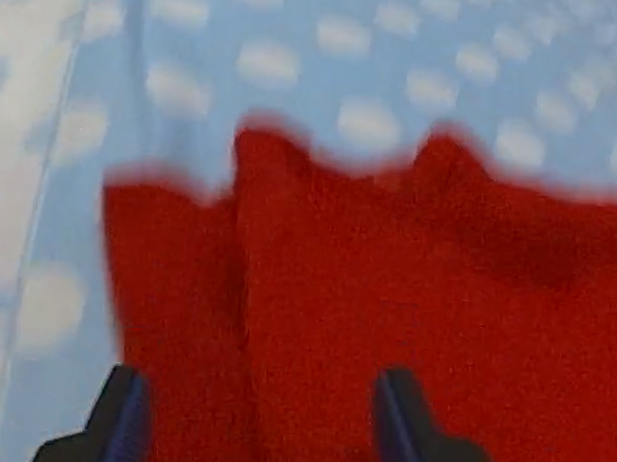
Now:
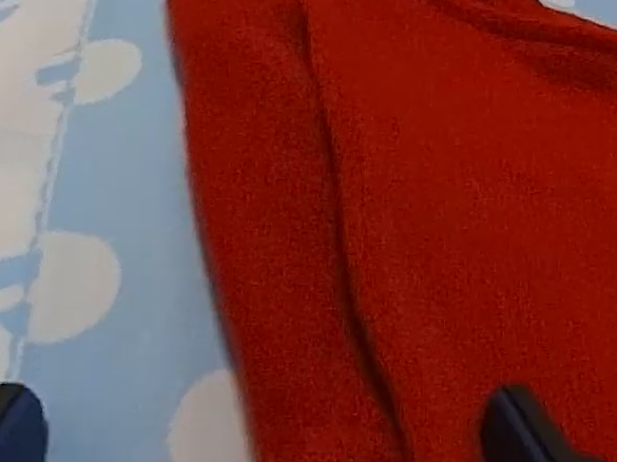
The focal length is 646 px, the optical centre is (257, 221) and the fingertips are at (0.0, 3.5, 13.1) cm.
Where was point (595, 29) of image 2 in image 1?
[553, 206]
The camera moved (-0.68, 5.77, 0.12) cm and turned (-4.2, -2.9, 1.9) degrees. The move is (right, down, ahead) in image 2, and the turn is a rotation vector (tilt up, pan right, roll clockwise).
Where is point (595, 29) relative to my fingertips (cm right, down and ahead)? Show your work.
Match in image 1: (553, 206)
Lens distortion: too large to triangulate
Depth ~ 23.8 cm
Right of the camera ~ 14.3 cm
Down from the camera ~ -8.1 cm
From the fingertips = (right, down, depth) - fingertips = (14.3, -8.1, 23.8) - (0.0, 3.5, 13.1) = (14.3, -11.6, 10.7) cm
Between the fingers? no
